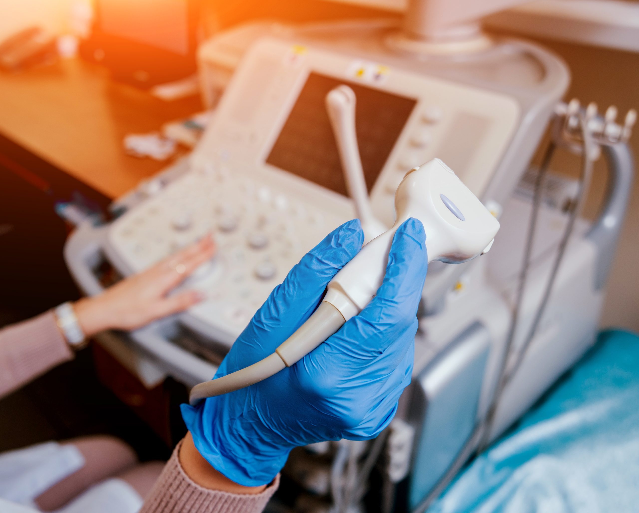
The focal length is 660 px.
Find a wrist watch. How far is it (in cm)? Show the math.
Position in the image: (70, 326)
Opposite edges: (61, 304), (80, 348)
Apparent size = sqrt((80 - 61)^2 + (348 - 304)^2) = 48 px
Actual size ≈ 5.8 cm
Distance = focal length * actual size / apparent size = 660 * 5.8 / 48 = 79.8 cm
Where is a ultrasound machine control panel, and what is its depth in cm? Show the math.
Position in the image: (298, 168)
Opposite edges: (116, 267), (493, 92)
Apparent size = sqrt((493 - 116)^2 + (267 - 92)^2) = 416 px
Actual size ≈ 49.5 cm
Distance = focal length * actual size / apparent size = 660 * 49.5 / 416 = 78.5 cm
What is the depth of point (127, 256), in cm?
77.6
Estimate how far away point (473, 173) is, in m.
0.679
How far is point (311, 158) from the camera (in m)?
0.803
